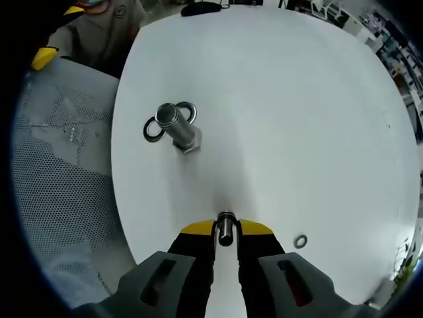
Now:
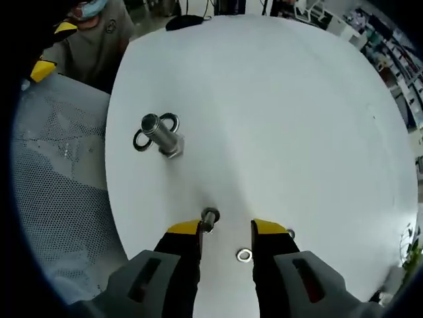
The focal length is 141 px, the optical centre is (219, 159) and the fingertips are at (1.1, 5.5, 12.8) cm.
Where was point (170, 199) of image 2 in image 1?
[182, 196]
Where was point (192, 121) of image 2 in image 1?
[206, 113]
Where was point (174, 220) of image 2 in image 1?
[187, 219]
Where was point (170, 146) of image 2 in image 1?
[187, 139]
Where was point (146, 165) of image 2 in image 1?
[157, 158]
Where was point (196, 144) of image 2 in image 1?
[212, 138]
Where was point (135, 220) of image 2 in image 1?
[142, 215]
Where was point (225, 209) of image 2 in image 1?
[238, 210]
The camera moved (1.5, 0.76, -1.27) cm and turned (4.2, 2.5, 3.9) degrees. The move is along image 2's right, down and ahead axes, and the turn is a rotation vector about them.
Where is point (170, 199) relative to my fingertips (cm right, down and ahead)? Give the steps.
Same point in image 1: (182, 196)
Lens distortion: too large to triangulate
Depth by eye ~ 15.7 cm
Right of the camera ~ -6.0 cm
Down from the camera ~ 4.7 cm
Offset = (right, down, depth) - fingertips = (-6.0, 4.7, 15.7) - (1.1, 5.5, 12.8) = (-7.1, -0.8, 2.9) cm
Would closing now pinch that exact spot? no
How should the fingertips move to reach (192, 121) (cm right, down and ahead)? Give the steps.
Same point in image 1: (206, 113)
Lens distortion: small
Without the rotation = (206, 113) rotated by (-4.2, -2.5, -3.9) degrees = (197, 125)
Disparity in x = 197 - 192 = 5 px, too small to triangulate
Depth by eye ~ 18.0 cm
Right of the camera ~ -3.7 cm
Down from the camera ~ -5.1 cm
Offset = (right, down, depth) - fingertips = (-3.7, -5.1, 18.0) - (1.1, 5.5, 12.8) = (-4.8, -10.6, 5.2) cm
Would closing now pinch that exact spot? no
